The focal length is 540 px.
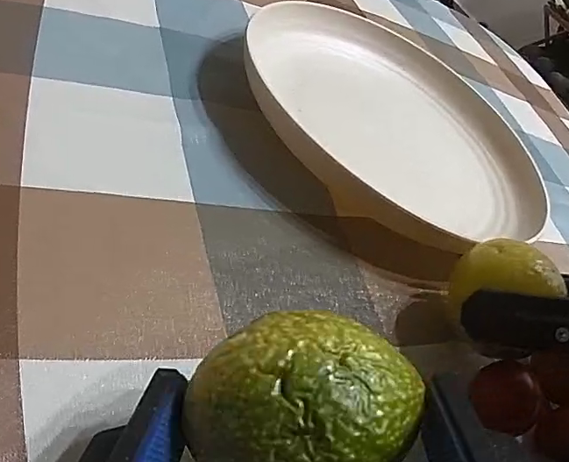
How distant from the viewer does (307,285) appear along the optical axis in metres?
0.198

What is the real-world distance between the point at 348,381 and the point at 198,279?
0.090 metres

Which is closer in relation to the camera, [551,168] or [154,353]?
[154,353]

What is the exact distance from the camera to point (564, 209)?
1.209 feet

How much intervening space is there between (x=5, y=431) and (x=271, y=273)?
0.354ft

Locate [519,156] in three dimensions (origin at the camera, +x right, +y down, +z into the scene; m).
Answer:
(0.152, -0.049, 0.325)

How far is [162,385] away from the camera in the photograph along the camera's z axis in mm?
110

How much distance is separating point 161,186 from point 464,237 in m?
0.124

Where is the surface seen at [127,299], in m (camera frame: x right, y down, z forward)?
(-0.048, 0.021, 0.159)

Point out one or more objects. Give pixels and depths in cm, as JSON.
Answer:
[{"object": "green fruit", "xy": [303, 408], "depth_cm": 9.5}]

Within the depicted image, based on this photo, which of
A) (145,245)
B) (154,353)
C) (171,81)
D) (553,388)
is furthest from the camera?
(171,81)

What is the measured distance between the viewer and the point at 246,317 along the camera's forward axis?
176 mm

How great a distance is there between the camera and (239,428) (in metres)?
0.096

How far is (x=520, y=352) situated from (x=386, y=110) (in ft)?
0.573

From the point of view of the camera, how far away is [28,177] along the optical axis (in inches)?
6.72

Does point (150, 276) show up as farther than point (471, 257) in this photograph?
No

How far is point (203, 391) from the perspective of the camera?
10.4cm

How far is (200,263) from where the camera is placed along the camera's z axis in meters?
0.182
